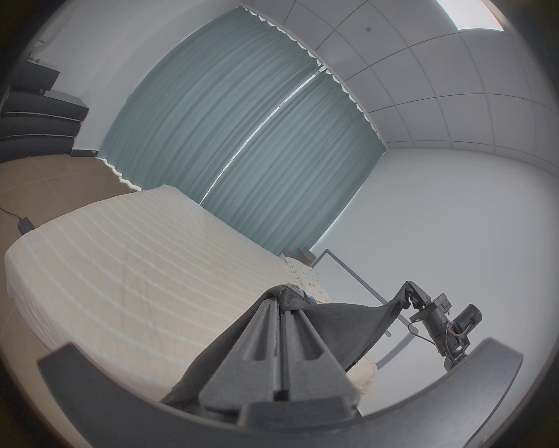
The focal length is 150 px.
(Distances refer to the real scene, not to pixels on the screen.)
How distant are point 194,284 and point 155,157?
169.7 centimetres

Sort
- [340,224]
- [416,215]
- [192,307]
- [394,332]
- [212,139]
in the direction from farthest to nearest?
[340,224] > [212,139] > [416,215] > [394,332] > [192,307]

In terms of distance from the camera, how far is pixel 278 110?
1572mm

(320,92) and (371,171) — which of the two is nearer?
(320,92)

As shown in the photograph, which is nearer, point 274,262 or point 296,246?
point 274,262

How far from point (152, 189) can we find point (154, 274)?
0.849 m

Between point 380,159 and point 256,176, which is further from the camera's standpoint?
point 380,159

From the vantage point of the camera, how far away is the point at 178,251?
26.17 inches

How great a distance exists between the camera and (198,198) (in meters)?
1.677

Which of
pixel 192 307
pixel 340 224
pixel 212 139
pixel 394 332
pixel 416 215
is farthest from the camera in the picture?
pixel 340 224

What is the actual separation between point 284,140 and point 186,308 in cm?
187.8

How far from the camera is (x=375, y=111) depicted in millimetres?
1662

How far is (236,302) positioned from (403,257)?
58.72 inches

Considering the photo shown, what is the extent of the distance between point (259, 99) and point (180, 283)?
1.968m

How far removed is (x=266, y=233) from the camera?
206.1 cm

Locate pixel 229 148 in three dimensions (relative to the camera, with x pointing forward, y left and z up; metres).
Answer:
(1.590, 0.560, 0.861)

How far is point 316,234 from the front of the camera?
2296 mm

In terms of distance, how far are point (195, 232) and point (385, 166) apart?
2.668 metres

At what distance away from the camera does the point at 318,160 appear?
191.1cm

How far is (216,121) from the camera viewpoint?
4.731ft

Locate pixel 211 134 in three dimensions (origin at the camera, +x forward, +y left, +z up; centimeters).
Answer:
(147.8, 76.1, 101.8)

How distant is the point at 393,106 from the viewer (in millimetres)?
1351

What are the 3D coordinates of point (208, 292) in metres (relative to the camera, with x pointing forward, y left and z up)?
(0.596, 0.308, -0.306)
